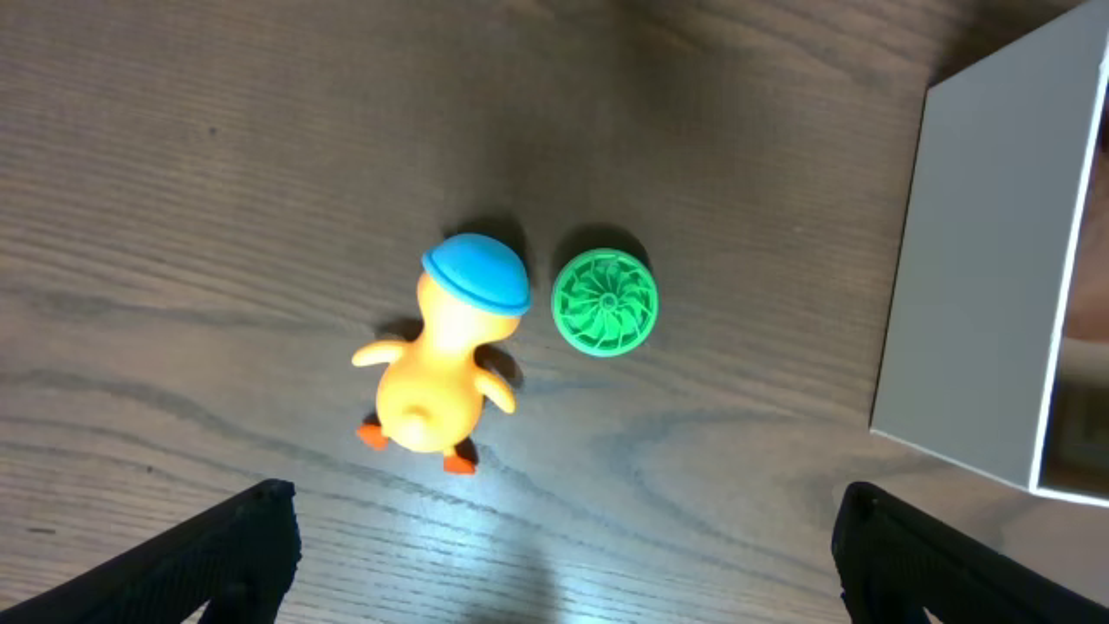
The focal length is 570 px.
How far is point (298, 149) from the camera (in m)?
0.289
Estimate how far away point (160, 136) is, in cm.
28.6
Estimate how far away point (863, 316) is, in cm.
30.0
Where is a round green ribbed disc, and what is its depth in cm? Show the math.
Location: (607, 292)
Endpoints: (604, 248), (604, 356)
Span in pixels = 356 - 248 = 108 px
Real span ≈ 5.2 cm
Distance = focal length * real span / span in pixels = 570 * 5.2 / 108 = 27.4 cm
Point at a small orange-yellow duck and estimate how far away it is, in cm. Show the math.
Location: (437, 387)
Endpoints: (395, 441), (516, 257)
Span in pixels = sqrt((516 - 395)^2 + (441 - 257)^2) = 220 px
Real span ≈ 9.9 cm
Distance = focal length * real span / span in pixels = 570 * 9.9 / 220 = 25.6 cm
